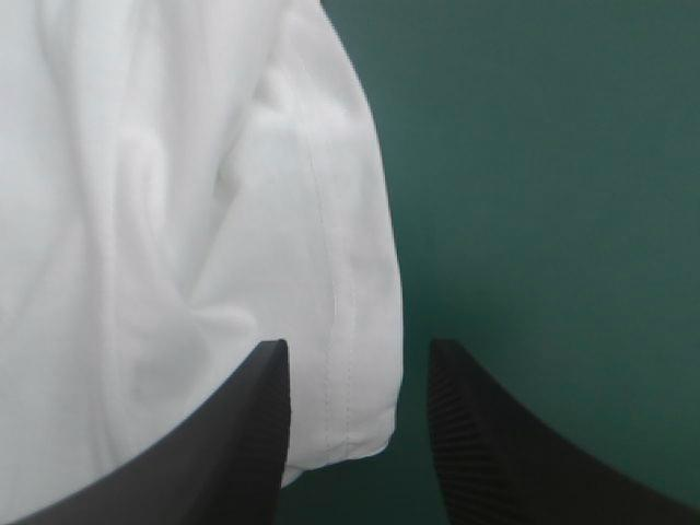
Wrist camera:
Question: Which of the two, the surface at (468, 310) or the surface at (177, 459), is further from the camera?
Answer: the surface at (468, 310)

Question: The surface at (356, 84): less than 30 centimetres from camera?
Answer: yes

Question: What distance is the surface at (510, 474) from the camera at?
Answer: around 7.0 centimetres

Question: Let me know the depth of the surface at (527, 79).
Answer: around 18.6 centimetres

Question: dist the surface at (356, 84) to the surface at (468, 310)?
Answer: around 8.6 centimetres

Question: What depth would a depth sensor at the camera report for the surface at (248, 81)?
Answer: around 18.1 centimetres

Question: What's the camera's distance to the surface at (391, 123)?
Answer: around 18.7 centimetres

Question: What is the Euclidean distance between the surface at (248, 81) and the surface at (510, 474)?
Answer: around 14.9 centimetres

